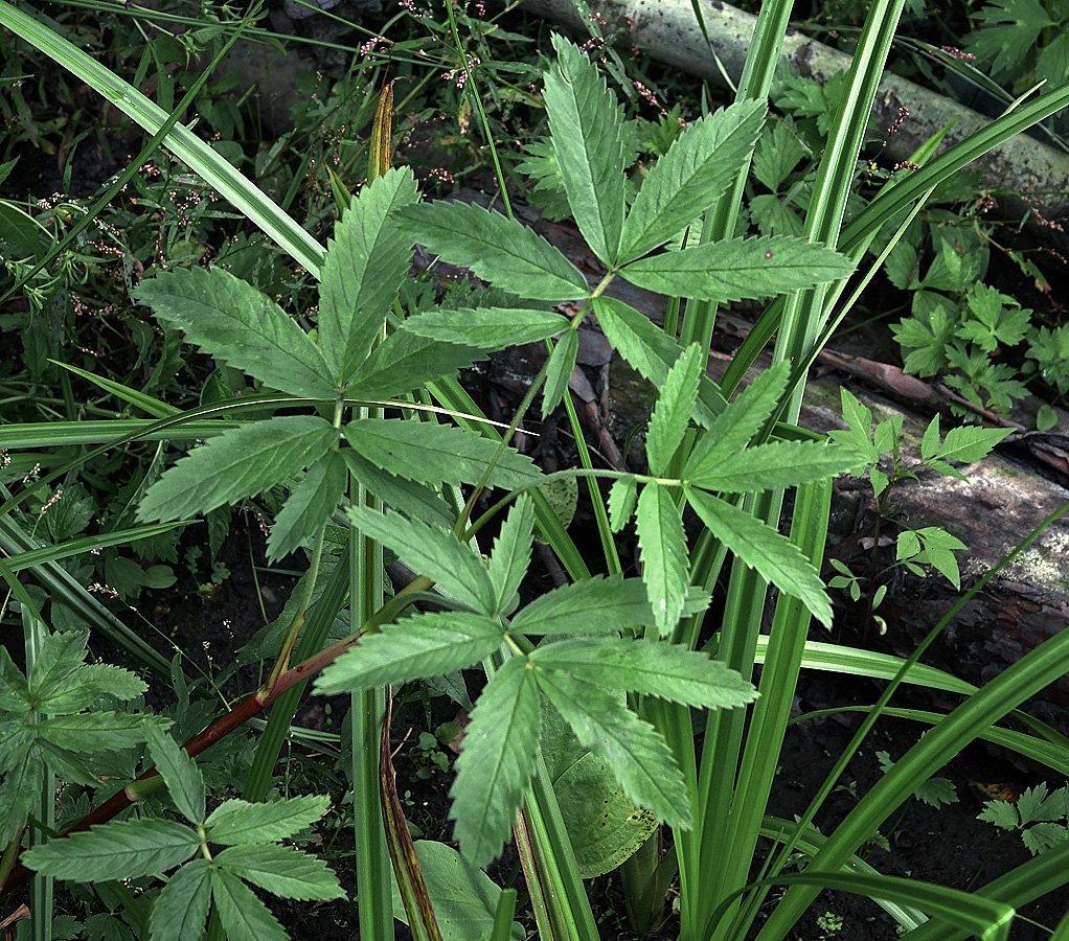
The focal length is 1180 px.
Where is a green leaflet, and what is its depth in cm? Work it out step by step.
Pixel: (588, 146)
Opposite edges: (558, 33), (612, 266)
Span in the image = √((612 − 558)² + (266 − 33)²) = 239 px
True span ≈ 6.3 cm
Distance = focal length × true span ÷ span in the image = 1180 × 6.3 ÷ 239 = 31.1 cm
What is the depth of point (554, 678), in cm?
28.8
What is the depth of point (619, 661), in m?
0.289
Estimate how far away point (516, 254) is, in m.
0.314
